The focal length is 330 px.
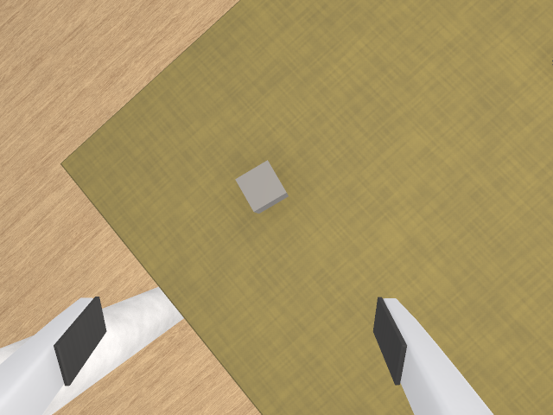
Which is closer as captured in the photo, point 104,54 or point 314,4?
point 314,4

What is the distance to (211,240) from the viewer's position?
0.273 meters

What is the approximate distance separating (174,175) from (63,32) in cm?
121.0

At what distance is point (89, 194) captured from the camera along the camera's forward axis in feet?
0.935

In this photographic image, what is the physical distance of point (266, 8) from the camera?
11.11 inches

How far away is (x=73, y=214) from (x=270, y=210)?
3.435ft

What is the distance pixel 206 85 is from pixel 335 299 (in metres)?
0.210

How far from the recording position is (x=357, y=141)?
0.878ft

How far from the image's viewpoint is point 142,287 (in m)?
1.041

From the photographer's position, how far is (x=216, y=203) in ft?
0.901

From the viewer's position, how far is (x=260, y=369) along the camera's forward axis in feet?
0.860

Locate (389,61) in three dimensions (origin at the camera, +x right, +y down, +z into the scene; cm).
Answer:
(9.3, -12.0, 27.0)

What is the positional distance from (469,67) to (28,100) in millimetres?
1343

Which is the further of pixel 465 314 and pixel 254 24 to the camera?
pixel 254 24

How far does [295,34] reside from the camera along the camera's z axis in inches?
10.96

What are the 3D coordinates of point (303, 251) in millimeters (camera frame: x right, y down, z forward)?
(22, 35, 266)
